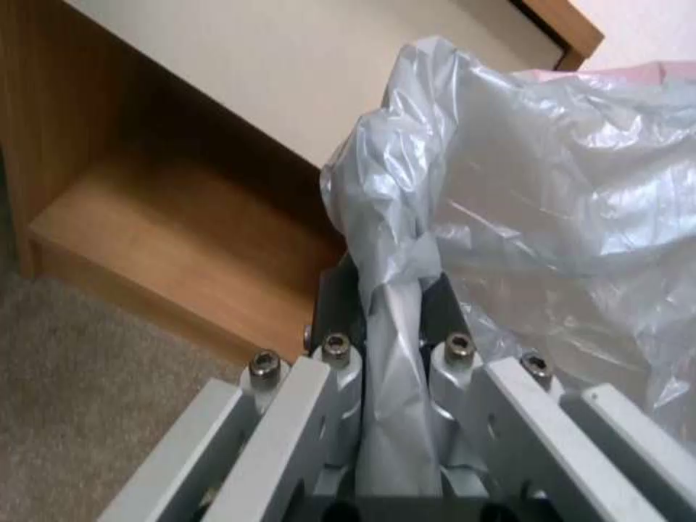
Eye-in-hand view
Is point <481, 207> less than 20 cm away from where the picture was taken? yes
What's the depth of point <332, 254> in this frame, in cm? 57.0 cm
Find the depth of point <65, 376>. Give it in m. 0.373 m
